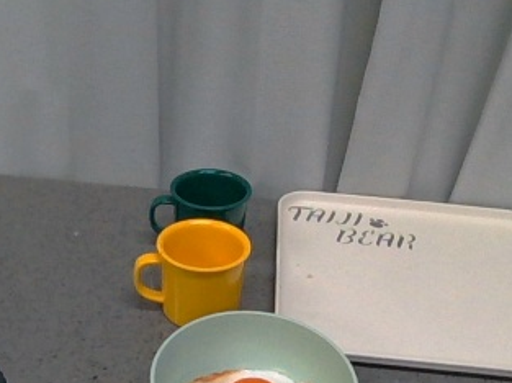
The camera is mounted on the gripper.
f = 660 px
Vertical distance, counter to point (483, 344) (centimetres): 0
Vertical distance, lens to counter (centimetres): 35
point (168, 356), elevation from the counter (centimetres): 5
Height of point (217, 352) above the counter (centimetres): 4
